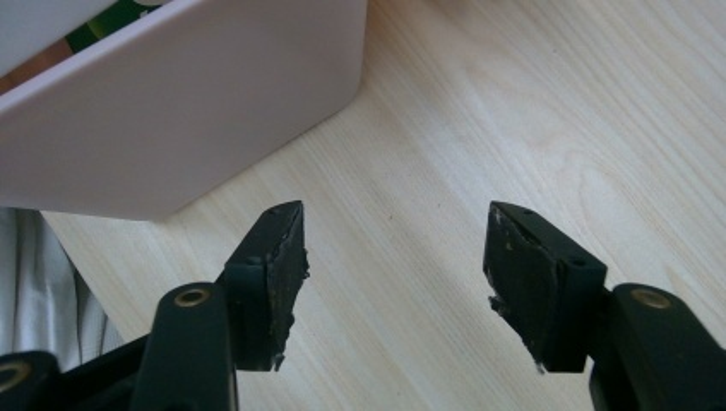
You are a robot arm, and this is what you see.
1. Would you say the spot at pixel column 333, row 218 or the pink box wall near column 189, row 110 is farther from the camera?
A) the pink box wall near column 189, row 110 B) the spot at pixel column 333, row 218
B
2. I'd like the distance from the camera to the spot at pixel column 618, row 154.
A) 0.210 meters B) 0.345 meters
A
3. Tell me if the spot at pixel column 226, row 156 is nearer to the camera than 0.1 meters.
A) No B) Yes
A
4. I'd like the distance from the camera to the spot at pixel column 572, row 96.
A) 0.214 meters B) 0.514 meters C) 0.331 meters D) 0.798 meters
A
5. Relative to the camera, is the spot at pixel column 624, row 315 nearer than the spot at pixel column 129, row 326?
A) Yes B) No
A
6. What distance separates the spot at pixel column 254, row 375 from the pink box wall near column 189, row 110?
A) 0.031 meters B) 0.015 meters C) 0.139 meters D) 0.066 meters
C
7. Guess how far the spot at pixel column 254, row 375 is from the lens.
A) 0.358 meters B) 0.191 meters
B
